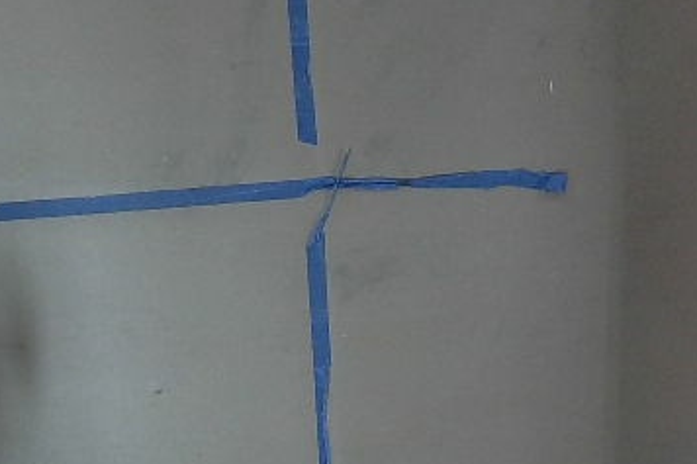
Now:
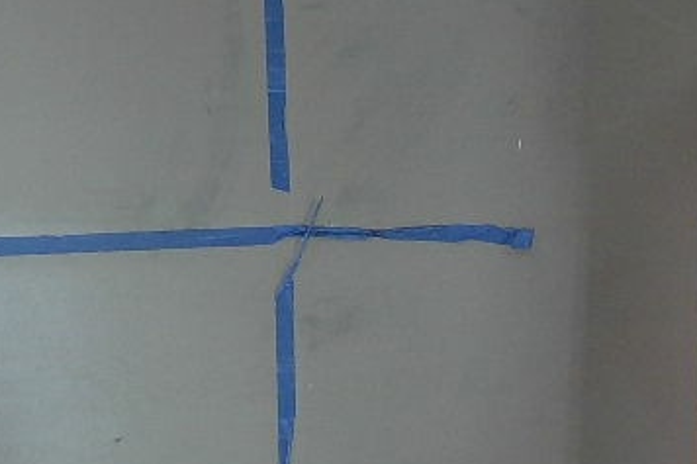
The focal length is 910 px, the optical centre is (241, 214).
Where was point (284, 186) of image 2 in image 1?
[312, 139]
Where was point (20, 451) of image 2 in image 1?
[66, 404]
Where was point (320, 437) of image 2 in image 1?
[356, 385]
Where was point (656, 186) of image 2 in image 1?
[695, 123]
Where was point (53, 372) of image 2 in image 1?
[94, 329]
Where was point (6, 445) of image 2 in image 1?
[53, 399]
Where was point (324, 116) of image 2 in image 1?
[349, 67]
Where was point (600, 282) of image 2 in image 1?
[637, 224]
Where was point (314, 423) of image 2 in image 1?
[350, 372]
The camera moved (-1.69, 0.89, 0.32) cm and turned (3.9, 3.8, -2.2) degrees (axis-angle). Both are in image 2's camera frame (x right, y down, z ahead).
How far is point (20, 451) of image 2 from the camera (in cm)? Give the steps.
Same point in image 1: (66, 404)
Lens distortion: small
Corrected for the turn = (66, 404) rotated by (-3.9, -3.8, 2.2) degrees = (-10, 465)
Parallax in x = -10 − 20 = -30 px
Pixels from centre = -10 − 241 = -251 px
Depth = (focal length × move right − pixels from centre × move ahead) / parallax = (910 × (-1.69) − (-251) × 0.32) / (-30) = (-1537.9 − (-80.32)) / (-30) = -1457.58 / (-30) = 48.6 cm
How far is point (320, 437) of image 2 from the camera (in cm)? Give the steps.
Same point in image 1: (356, 385)
Lens distortion: small
Corrected for the turn = (356, 385) rotated by (-3.9, -3.8, 2.2) degrees = (289, 452)
Parallax in x = 289 − 320 = -31 px
Pixels from centre = 289 − 241 = 48 px
Depth = (focal length × move right − pixels from centre × move ahead) / parallax = (910 × (-1.69) − 48 × 0.32) / (-31) = (-1537.9 − 15.36) / (-31) = -1553.26 / (-31) = 50.1 cm
